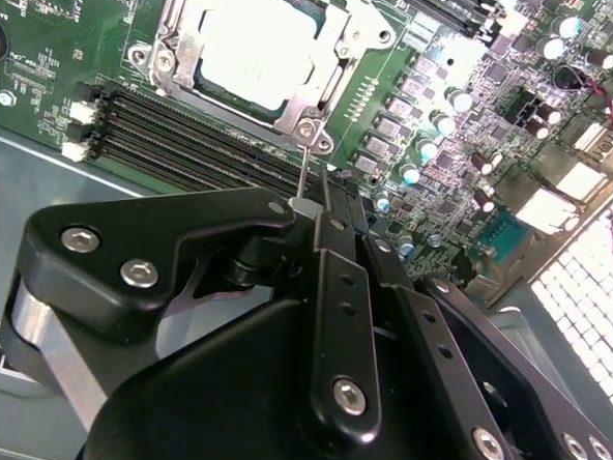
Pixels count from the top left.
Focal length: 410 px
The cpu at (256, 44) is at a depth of 17 cm.
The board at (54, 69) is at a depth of 18 cm.
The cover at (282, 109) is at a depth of 19 cm.
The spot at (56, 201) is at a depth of 18 cm.
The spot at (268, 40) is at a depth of 17 cm.
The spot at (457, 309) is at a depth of 11 cm.
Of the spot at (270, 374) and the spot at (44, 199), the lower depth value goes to the spot at (270, 374).
